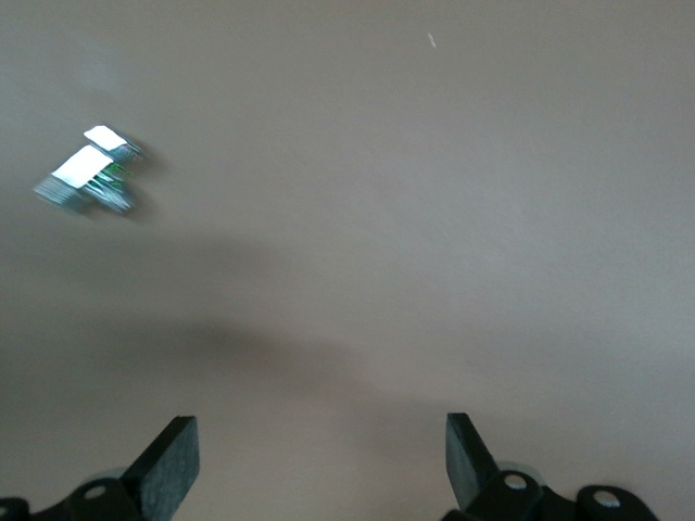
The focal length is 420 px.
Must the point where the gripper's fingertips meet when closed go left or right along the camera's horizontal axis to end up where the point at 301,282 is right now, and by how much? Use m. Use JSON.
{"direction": "left", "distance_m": 0.024}

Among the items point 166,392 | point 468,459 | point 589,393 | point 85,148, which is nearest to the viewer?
point 468,459

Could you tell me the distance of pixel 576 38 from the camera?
0.975 feet

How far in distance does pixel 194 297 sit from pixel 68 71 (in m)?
0.160

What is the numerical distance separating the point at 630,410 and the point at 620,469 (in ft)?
0.162

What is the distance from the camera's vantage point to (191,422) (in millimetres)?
147

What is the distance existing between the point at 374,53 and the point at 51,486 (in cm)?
36.4

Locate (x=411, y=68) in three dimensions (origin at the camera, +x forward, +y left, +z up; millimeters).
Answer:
(285, -41, 133)

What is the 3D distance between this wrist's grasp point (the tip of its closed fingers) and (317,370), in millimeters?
135

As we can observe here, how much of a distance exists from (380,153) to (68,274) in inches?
8.65

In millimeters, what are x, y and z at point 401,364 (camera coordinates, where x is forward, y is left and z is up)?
(306, -37, -72)

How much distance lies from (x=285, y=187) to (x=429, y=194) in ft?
0.329

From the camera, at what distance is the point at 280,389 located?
0.296 m

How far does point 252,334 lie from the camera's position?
0.951ft

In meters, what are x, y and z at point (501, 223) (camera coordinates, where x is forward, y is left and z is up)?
(0.305, -0.109, 0.031)

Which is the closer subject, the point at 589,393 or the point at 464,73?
the point at 464,73

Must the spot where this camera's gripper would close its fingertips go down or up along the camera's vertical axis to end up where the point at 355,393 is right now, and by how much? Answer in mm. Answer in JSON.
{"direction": "down", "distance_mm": 30}

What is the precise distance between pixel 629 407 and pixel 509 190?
20.2 cm

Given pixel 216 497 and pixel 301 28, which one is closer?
pixel 301 28

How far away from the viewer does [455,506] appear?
1.059ft

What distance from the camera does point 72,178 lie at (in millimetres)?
255

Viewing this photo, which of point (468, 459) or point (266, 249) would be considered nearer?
point (468, 459)

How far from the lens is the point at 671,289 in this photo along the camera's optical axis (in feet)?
1.077

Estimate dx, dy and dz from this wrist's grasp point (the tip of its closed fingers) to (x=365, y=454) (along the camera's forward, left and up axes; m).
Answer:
(0.145, -0.021, -0.077)

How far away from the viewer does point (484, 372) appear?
315 mm

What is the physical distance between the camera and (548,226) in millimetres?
310

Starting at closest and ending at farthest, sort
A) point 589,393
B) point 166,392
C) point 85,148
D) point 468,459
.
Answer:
point 468,459, point 85,148, point 166,392, point 589,393
